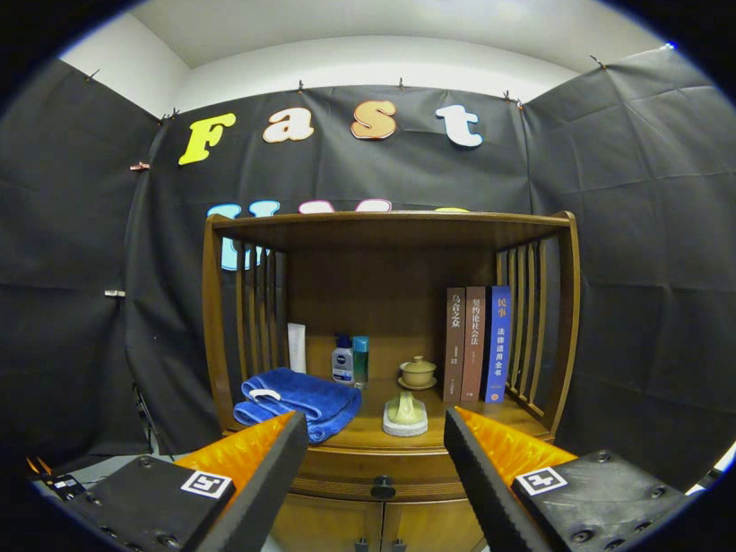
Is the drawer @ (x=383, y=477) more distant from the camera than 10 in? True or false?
true
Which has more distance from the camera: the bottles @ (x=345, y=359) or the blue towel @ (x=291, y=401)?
the bottles
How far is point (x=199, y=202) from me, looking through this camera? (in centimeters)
112.5 cm
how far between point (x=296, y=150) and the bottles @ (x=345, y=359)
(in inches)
39.7 in
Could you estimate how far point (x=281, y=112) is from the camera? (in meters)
1.172 m
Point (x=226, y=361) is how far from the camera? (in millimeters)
411 mm
